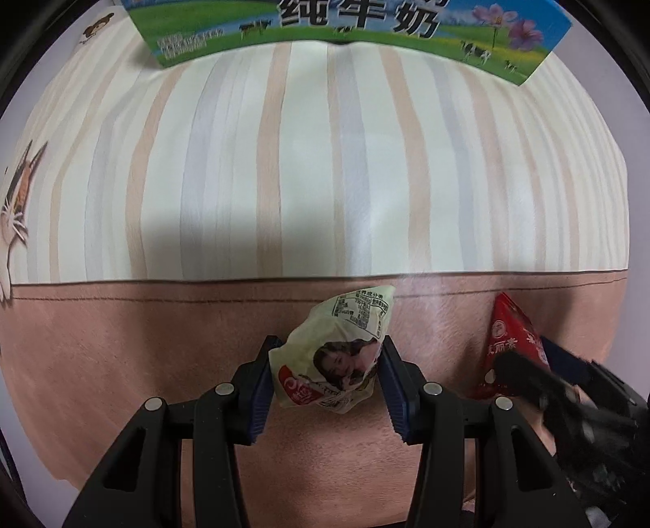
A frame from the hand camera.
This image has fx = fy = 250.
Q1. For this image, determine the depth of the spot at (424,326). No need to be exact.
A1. 137 mm, roughly.

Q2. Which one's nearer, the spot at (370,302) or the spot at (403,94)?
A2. the spot at (370,302)

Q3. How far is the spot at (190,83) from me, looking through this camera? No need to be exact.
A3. It's roughly 123 mm from the lens.

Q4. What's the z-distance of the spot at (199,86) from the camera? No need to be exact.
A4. The camera is 124 mm from the spot at (199,86).

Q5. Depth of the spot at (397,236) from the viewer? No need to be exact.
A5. Maybe 133 mm.

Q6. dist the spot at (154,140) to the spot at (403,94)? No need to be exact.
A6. Around 175 mm.

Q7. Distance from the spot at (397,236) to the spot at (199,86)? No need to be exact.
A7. It's about 175 mm.

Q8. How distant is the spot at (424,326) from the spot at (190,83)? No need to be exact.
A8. About 238 mm apart.

